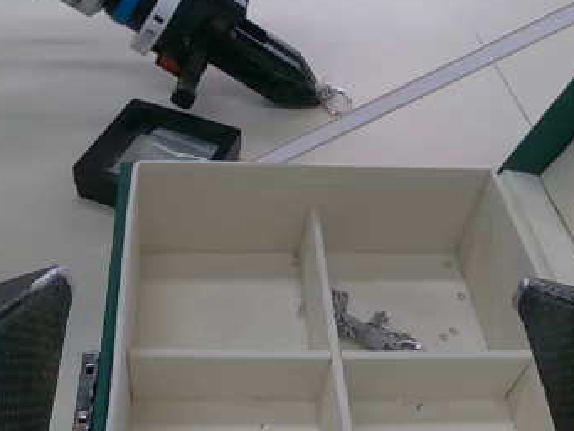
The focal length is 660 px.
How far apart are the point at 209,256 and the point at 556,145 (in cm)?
16.1

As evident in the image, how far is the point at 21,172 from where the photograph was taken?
1.132 ft

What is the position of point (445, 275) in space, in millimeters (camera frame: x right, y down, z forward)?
(74, 29, 316)

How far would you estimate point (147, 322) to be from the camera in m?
0.282

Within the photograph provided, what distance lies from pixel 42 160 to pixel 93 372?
177 mm

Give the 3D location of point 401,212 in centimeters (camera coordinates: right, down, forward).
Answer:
(5.2, -0.1, 30.5)

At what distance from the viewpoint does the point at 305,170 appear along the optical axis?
0.939ft

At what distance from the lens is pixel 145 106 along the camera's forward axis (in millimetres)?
369

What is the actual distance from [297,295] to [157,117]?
13.9 cm

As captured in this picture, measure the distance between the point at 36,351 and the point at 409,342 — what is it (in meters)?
0.223

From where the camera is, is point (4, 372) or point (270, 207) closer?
point (4, 372)

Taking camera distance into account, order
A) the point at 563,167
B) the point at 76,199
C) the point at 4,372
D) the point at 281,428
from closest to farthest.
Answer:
the point at 4,372 → the point at 281,428 → the point at 563,167 → the point at 76,199

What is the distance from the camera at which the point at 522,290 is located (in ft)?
0.331

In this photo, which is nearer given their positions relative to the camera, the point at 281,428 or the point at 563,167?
the point at 281,428

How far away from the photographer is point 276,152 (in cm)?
28.4

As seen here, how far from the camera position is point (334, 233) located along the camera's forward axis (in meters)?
0.307

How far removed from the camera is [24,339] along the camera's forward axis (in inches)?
3.11

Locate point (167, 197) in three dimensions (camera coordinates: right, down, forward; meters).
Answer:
(-0.052, -0.007, 0.285)

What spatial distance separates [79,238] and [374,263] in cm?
14.4

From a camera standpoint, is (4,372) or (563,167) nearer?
(4,372)

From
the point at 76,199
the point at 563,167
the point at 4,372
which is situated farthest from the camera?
the point at 76,199

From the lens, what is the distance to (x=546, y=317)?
0.312 feet

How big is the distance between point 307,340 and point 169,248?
0.252 ft
